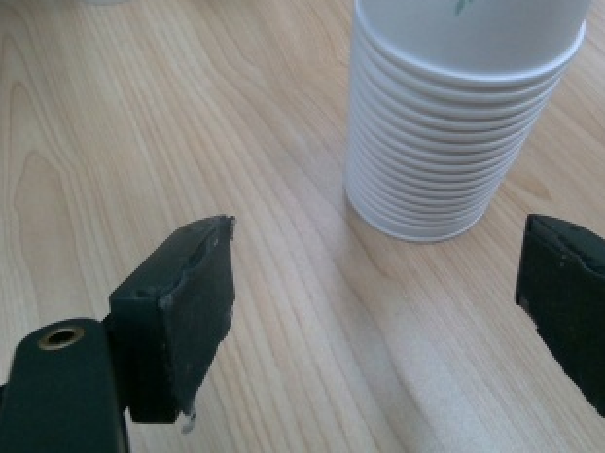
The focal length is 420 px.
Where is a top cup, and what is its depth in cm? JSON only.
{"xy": [471, 32], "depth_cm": 10.6}
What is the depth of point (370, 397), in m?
0.161
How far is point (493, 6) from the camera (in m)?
0.101
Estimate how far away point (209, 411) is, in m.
0.158
